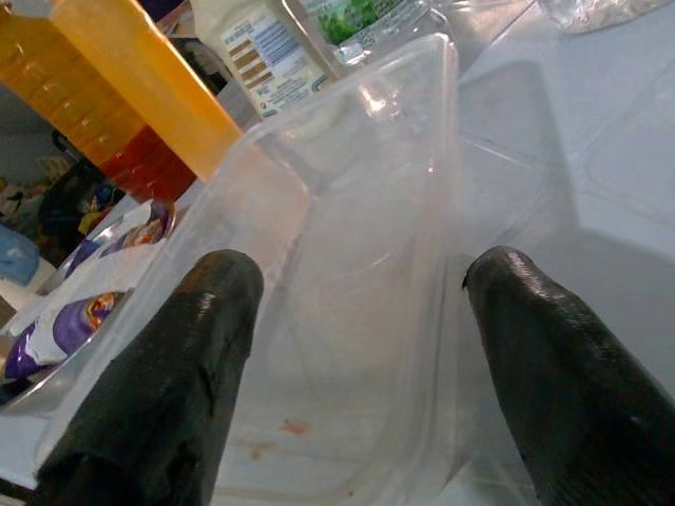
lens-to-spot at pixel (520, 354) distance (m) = 0.075
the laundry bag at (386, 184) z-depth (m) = Can't see any laundry bag.
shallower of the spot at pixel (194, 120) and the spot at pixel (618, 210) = spot at pixel (618, 210)
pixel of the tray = (348, 285)
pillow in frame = No.
